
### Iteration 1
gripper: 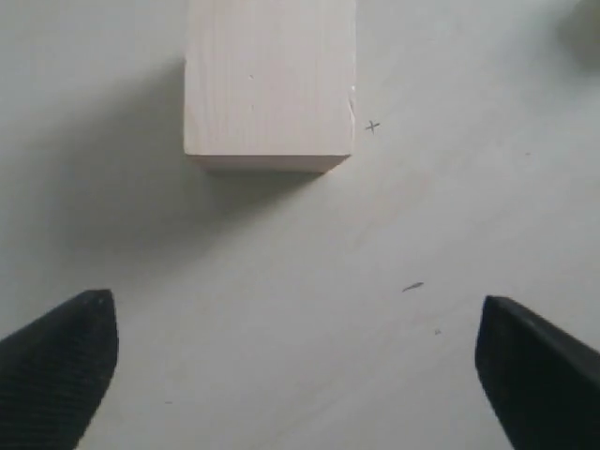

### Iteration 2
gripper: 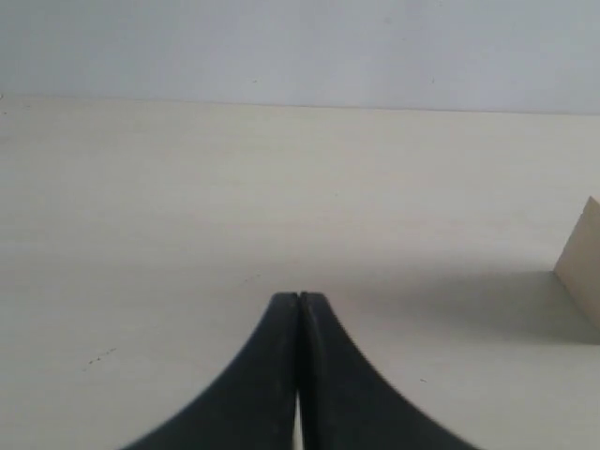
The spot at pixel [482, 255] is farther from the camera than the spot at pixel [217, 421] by 0.35 meters.
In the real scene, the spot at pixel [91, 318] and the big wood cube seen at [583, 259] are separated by 0.38 meters, point to point.
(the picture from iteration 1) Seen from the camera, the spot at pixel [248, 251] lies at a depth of 0.29 meters.
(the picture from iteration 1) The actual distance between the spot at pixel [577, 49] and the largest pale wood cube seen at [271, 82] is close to 0.24 meters.
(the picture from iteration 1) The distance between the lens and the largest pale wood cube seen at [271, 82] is 0.22 meters.
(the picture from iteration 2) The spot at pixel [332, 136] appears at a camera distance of 0.60 meters.
